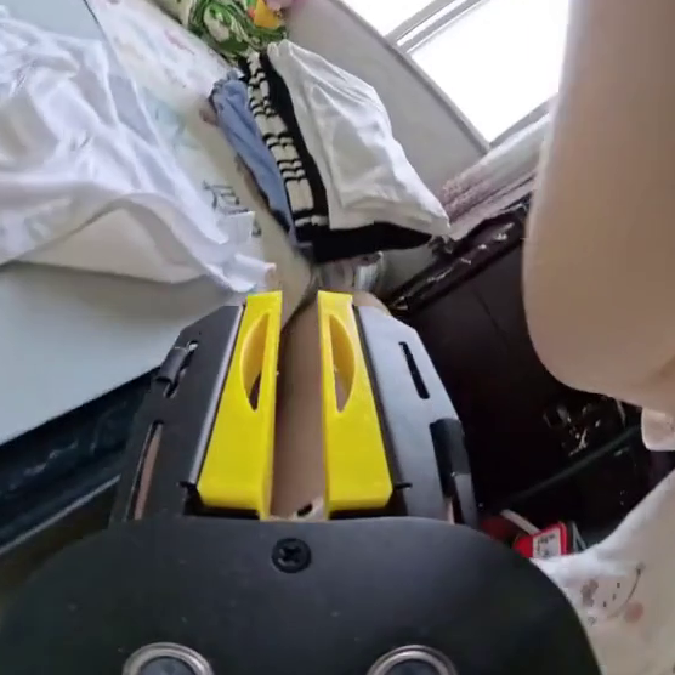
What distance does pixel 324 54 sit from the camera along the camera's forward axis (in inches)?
58.80

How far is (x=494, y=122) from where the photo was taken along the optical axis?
1.652m

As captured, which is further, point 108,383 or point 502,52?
point 502,52

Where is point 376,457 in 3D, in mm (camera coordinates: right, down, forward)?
(9, 26, 74)

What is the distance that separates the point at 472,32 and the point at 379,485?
2529 millimetres

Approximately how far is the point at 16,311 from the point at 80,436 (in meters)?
0.089

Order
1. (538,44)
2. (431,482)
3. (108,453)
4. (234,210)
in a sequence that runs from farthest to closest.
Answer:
1. (538,44)
2. (234,210)
3. (108,453)
4. (431,482)

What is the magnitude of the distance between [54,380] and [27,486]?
0.067 m

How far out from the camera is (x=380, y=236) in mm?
723

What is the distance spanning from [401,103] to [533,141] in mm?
708

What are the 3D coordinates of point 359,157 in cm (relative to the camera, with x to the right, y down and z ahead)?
(5.2, -36.5, 63.5)

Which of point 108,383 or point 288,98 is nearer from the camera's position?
point 108,383

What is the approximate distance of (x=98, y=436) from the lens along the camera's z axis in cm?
18.5

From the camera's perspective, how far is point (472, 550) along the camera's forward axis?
0.053 metres

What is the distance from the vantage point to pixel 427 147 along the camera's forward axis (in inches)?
60.50

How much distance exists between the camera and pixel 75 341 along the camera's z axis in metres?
0.186

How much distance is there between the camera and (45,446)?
15.0 cm

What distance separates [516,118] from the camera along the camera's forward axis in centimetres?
160.4

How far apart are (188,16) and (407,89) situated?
116.9cm

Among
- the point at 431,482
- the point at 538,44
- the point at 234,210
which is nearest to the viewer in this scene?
the point at 431,482

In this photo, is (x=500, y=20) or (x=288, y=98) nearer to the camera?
(x=288, y=98)

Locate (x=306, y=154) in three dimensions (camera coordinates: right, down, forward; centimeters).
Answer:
(-5.6, -35.7, 60.7)

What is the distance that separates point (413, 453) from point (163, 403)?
61mm
